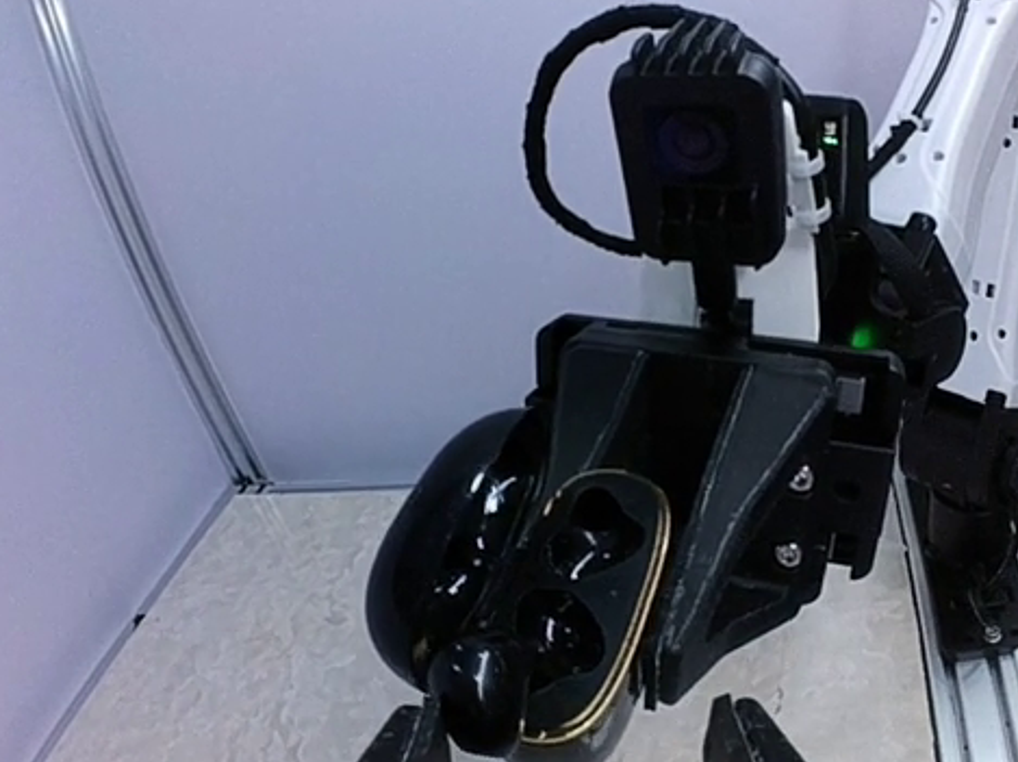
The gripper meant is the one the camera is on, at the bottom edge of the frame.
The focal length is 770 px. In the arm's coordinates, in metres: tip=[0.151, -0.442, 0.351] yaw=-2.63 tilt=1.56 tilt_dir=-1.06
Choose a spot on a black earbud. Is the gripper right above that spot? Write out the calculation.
Black earbud: pixel (480, 687)
Where the gripper would land: (586, 758)
Offset right in the picture ≈ -0.011 m
Offset up in the picture ≈ 0.003 m
Picture right, in the arm's axes = (cos(yaw), sin(yaw)) = (cos(-2.63), sin(-2.63)) = (-0.872, -0.490)
Picture up, in the arm's axes = (-sin(yaw), cos(yaw)) = (0.490, -0.872)
Move = offset right × picture right + offset up × picture up = -0.011 × (-0.872, -0.490) + 0.003 × (0.490, -0.872) = (0.011, 0.003) m
Goal = tip + move = (0.151, -0.442) + (0.011, 0.003) = (0.162, -0.439) m
Distance to move = √(0.011² + 0.003²) = 0.011 m
Lined up (within 0.02 m)? 0.011 < 0.02, so yes
